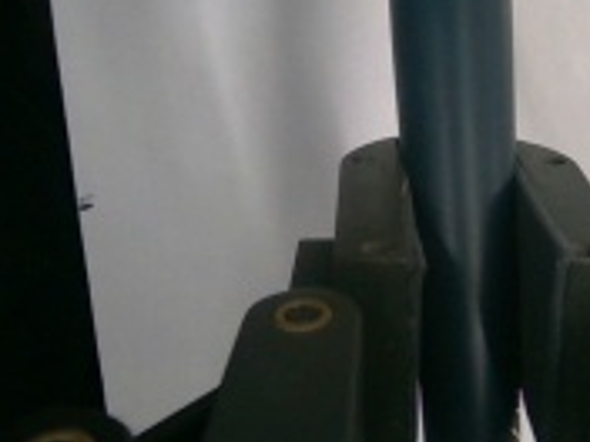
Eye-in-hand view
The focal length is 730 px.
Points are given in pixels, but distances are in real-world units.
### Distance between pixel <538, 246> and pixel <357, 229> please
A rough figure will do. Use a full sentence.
As the crow flies, pixel <538, 246> to pixel <357, 229> is 2 cm.

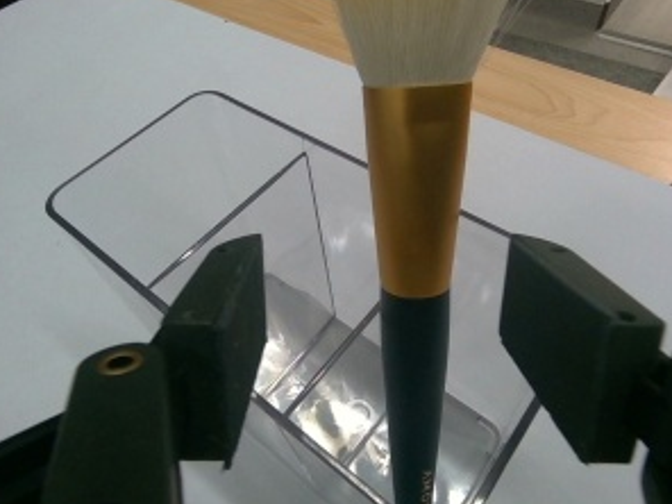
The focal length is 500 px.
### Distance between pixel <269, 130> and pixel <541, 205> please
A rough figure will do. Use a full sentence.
As the crow flies, pixel <269, 130> to pixel <541, 205> is 16 cm.

